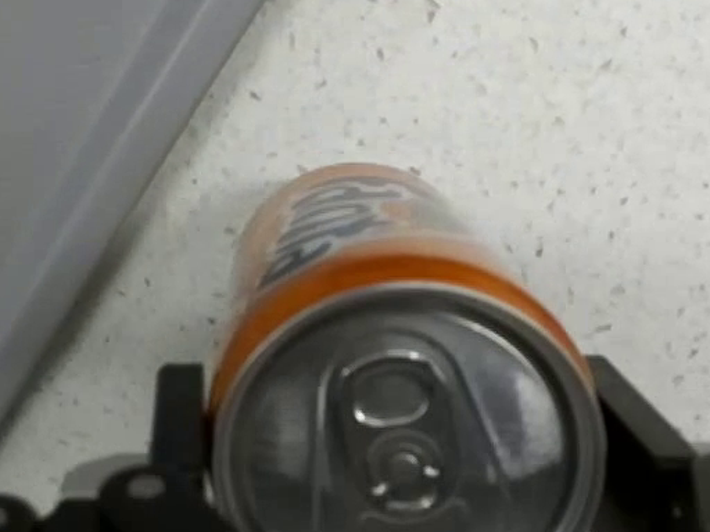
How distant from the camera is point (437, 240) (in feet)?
0.52

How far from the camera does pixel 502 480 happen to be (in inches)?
5.97

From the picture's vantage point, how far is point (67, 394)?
271 millimetres

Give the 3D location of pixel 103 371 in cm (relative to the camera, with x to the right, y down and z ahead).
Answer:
(-6.9, 2.9, 26.9)

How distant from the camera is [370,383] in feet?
0.49

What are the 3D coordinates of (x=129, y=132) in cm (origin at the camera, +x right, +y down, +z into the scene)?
(-5.3, -3.2, 23.4)

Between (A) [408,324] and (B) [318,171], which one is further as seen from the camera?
(B) [318,171]

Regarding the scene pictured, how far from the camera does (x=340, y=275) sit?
0.482 feet

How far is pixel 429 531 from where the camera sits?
0.15 meters

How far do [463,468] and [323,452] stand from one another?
0.067ft

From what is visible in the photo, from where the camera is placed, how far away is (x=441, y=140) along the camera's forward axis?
256 millimetres

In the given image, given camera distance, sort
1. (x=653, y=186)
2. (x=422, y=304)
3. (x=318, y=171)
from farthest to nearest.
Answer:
(x=653, y=186), (x=318, y=171), (x=422, y=304)

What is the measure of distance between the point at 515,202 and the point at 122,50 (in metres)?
0.10

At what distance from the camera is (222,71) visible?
0.25 metres

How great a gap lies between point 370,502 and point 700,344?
149mm

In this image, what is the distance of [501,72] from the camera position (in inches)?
9.94

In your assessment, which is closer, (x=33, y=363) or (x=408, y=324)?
(x=408, y=324)

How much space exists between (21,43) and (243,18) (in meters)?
0.06

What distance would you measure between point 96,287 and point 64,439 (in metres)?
0.05

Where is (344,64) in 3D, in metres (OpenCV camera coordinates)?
(-0.003, -0.049, 0.250)

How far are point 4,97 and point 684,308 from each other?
179 mm

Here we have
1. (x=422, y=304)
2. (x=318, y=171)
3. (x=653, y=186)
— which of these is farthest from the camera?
(x=653, y=186)
